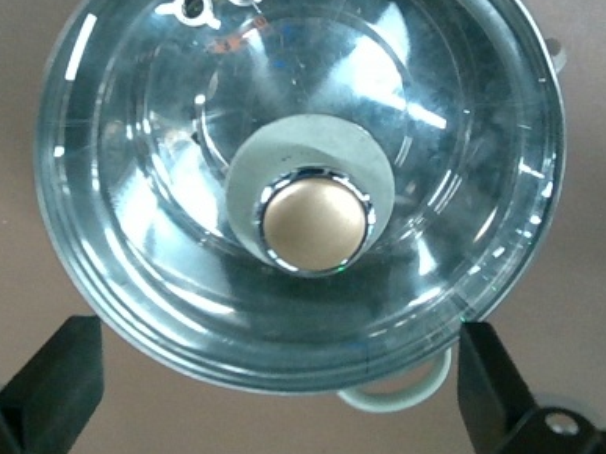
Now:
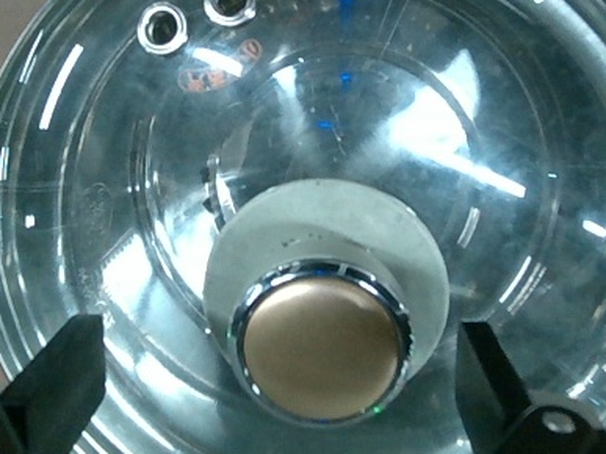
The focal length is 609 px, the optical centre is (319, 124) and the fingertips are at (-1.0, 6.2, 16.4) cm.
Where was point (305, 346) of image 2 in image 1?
[304, 223]
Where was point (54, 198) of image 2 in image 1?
[89, 133]
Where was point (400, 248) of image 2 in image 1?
[362, 160]
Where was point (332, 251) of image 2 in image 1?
[319, 161]
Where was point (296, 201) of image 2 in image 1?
[292, 129]
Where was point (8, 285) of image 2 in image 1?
[61, 196]
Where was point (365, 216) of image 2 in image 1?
[339, 139]
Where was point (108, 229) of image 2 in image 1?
[123, 157]
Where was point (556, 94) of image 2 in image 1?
[470, 50]
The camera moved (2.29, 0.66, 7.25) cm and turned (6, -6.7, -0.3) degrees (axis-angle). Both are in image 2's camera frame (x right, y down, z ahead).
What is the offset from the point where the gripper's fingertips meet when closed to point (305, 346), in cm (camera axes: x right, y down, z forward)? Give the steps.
Match in image 1: (304, 223)
Lens distortion: small
Without the rotation = (304, 223) rotated by (-6, 6.7, 0.3) degrees = (375, 291)
Parallax in x = 375 - 305 = 70 px
Pixels from centre = 375 - 319 = 56 px
Depth = (focal length · move right - pixels from centre · move ahead) / parallax = (609 · 2.29 - 56 · 7.25) / 70 = (1394.61 - 406) / 70 = 988.61 / 70 = 14.1 cm
Right of the camera = (x - centre x) · depth / focal length = (305 - 319) · 14.1 / 609 = -0.3 cm
Down from the camera = (y - centre y) · depth / focal length = (346 - 124) · 14.1 / 609 = 5.1 cm
From the fingertips = (right, down, depth) - fingertips = (-0.3, 5.1, 14.1) - (-1.0, 6.2, 16.4) = (0.7, -1.1, -2.3) cm
Between the fingers? maybe
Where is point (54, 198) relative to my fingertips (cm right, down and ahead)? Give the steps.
Match in image 1: (89, 133)
Lens distortion: small
Without the rotation = (89, 133) rotated by (-6, 6.7, 0.3) degrees = (166, 195)
Parallax in x = 166 - 54 = 112 px
Pixels from centre = 166 - 319 = -153 px
Depth = (focal length · move right - pixels from centre · move ahead) / parallax = (609 · 2.29 - (-153) · 7.25) / 112 = (1394.61 - (-1109.25)) / 112 = 2503.86 / 112 = 22.4 cm
Right of the camera = (x - centre x) · depth / focal length = (54 - 319) · 22.4 / 609 = -9.7 cm
Down from the camera = (y - centre y) · depth / focal length = (198 - 124) · 22.4 / 609 = 2.7 cm
From the fingertips = (right, down, depth) - fingertips = (-9.7, 2.7, 22.4) - (-1.0, 6.2, 16.4) = (-8.7, -3.5, 6.0) cm
Between the fingers? no
